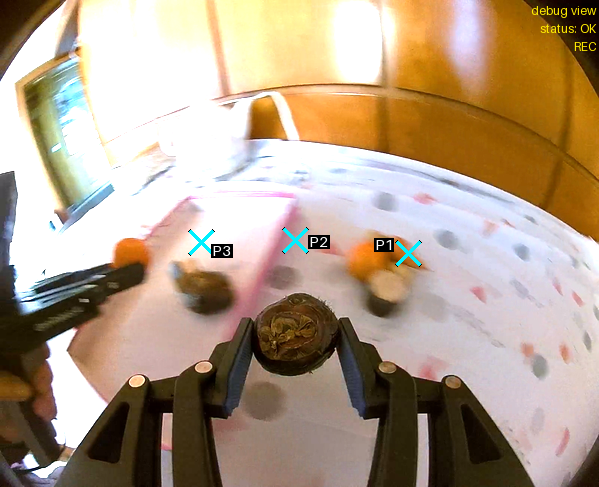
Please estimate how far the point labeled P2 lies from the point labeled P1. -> about 12.7 cm
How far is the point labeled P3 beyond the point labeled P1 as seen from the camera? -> about 7.9 cm
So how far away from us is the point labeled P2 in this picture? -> about 26.6 cm
